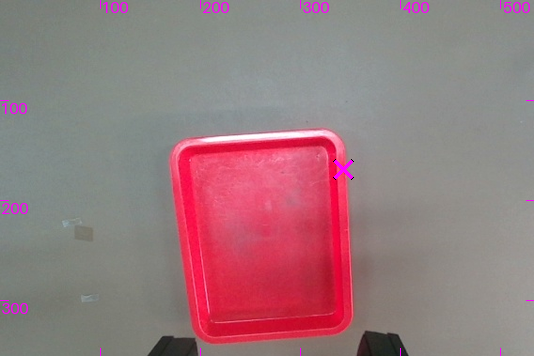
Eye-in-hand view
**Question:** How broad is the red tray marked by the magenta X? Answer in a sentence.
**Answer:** The estimated width of the red tray marked by the magenta X is 26.6 cm.

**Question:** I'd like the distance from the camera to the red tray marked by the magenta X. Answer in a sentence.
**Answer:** The depth of the red tray marked by the magenta X is 55.4 cm.

